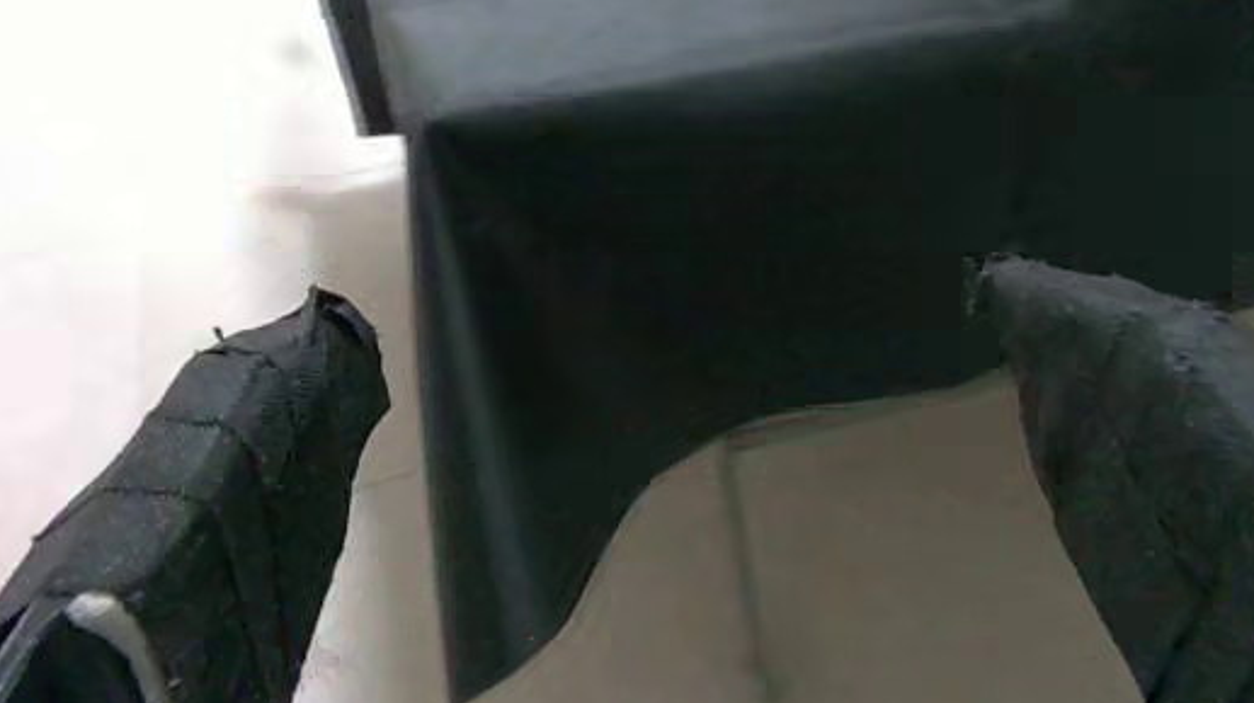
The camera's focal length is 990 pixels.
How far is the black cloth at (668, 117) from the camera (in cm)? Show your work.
Real size ≈ 16.9 cm
Edges: (410, 164), (1088, 42)
Apparent size = √((1088 − 410)² + (164 − 42)²) = 689 px
Distance from the camera = focal length × real size ÷ apparent size = 990 × 16.9 ÷ 689 = 24.3 cm
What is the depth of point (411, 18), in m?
0.26
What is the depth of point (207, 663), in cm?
6.8
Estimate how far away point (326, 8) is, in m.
1.07
